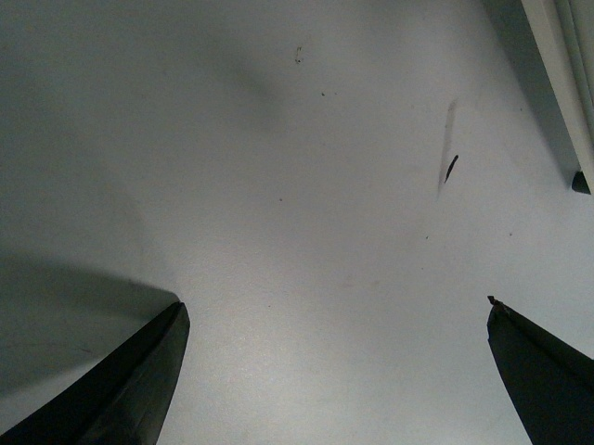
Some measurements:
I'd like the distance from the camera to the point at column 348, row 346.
15.0 centimetres
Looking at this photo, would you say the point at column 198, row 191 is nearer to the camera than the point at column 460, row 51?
yes
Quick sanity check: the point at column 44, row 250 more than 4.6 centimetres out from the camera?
yes
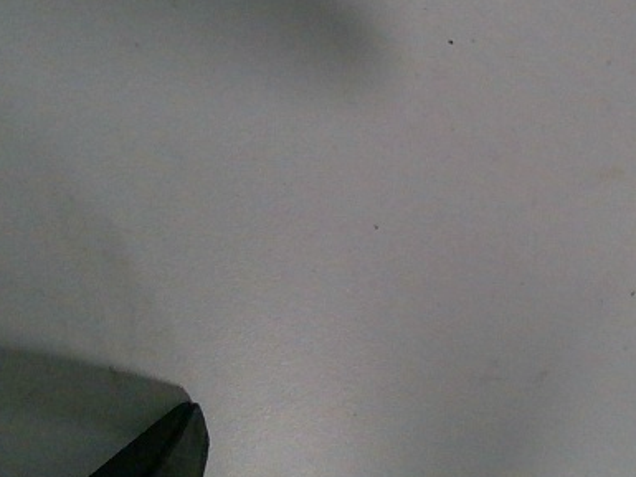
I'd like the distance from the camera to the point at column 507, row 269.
13.0 centimetres
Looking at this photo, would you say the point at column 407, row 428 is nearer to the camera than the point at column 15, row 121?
no
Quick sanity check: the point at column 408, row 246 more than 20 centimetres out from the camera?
no
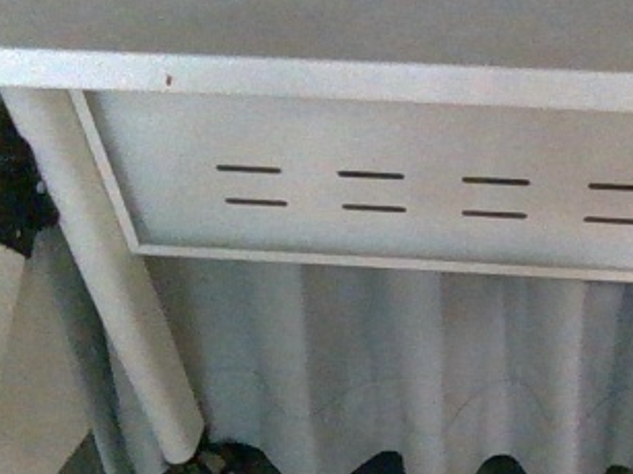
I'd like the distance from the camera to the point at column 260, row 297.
72.4 centimetres
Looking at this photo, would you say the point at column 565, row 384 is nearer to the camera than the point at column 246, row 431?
yes
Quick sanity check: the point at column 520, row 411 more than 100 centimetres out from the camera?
no
